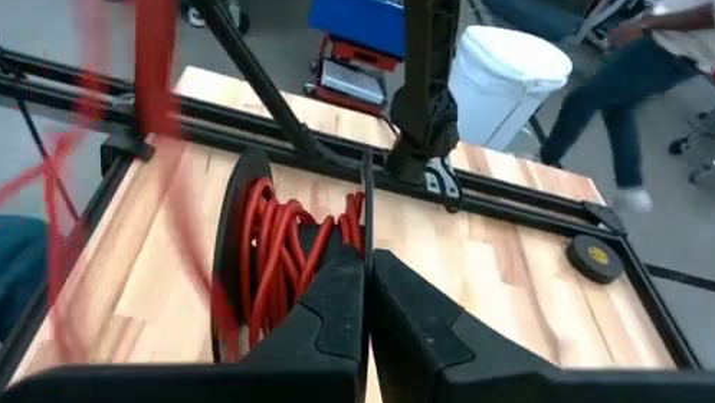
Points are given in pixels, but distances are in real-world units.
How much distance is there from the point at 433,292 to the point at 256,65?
1.678 feet

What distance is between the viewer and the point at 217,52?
215.6cm

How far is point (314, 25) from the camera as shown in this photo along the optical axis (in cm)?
193.4

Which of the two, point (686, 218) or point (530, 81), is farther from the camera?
point (686, 218)

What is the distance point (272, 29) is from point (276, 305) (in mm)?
2602

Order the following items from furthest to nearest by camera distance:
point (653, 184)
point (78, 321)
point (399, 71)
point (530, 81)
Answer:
point (653, 184) > point (399, 71) > point (530, 81) > point (78, 321)

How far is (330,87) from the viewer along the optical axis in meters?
2.114

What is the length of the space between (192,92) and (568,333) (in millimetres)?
611

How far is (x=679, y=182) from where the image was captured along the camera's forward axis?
2877 mm

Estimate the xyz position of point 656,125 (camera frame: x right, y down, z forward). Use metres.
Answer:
(2.080, -0.531, 3.385)

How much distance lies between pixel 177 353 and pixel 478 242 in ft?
1.390

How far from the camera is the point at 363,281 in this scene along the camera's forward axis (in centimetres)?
8.7

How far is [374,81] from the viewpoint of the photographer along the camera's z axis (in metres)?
2.223

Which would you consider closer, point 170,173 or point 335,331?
point 335,331

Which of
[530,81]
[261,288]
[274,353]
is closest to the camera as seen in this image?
[274,353]

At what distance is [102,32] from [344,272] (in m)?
2.355

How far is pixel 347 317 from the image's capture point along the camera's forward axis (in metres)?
0.071

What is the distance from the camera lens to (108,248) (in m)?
0.460

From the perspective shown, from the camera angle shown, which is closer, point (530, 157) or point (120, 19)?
point (120, 19)

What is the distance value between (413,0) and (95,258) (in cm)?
40.3

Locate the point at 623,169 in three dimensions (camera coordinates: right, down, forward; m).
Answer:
(1.287, -0.160, 2.354)

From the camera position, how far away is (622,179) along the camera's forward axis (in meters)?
2.383

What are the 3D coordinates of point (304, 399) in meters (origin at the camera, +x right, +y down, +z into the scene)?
(-0.004, 0.015, 0.035)
